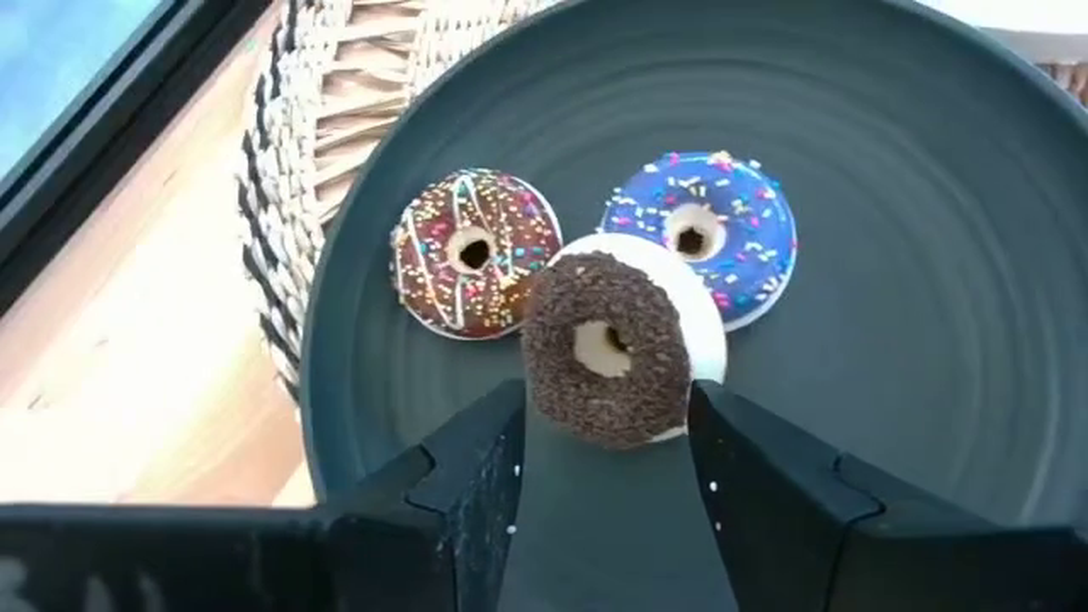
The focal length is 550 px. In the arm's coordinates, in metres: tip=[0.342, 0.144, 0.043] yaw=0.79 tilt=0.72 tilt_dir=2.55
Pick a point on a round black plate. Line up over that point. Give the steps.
Round black plate: pixel (920, 255)
Spot straight below the gripper: (602, 412)
Offset right in the image ≈ 0.082 m
Offset up in the image ≈ 0.042 m
Image right, in the arm's axes = (cos(yaw), sin(yaw)) = (cos(0.79), sin(0.79)) = (0.704, 0.710)
Image up, in the arm's axes = (-sin(yaw), cos(yaw)) = (-0.710, 0.704)
Move = offset right × image right + offset up × image up = 0.082 × (0.704, 0.710) + 0.042 × (-0.710, 0.704) = (0.028, 0.088) m
Target = tip + move = (0.342, 0.144) + (0.028, 0.088) = (0.370, 0.232) m
Distance to move = √(0.028² + 0.088²) = 0.092 m
Lined up before the move (within 0.02 m)? 0.092 ≥ 0.02, so no
